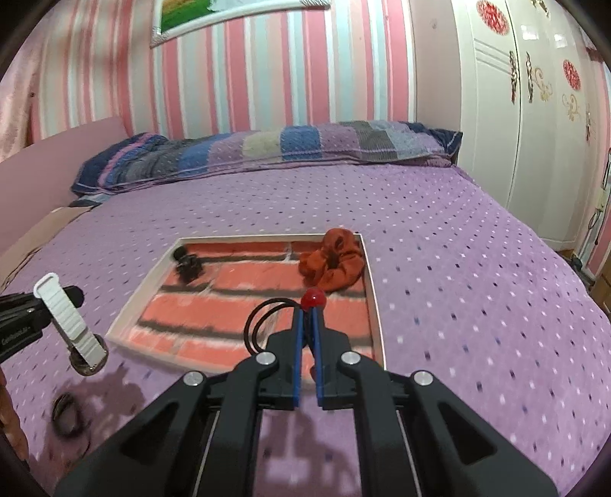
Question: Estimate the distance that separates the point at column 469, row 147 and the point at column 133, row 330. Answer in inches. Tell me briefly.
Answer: Around 50.6 inches, point to point.

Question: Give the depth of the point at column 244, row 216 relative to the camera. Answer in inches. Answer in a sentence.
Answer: I'd say 20.8 inches.

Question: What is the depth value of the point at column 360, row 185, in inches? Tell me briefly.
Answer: Around 26.5 inches.

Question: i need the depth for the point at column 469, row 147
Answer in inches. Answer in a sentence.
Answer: It's about 32.1 inches away.

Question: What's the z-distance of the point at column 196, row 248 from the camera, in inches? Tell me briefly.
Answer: Roughly 15.9 inches from the viewpoint.

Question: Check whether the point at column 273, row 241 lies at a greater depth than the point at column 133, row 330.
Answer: Yep.

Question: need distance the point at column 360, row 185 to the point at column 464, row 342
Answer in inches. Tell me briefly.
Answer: approx 21.6 inches

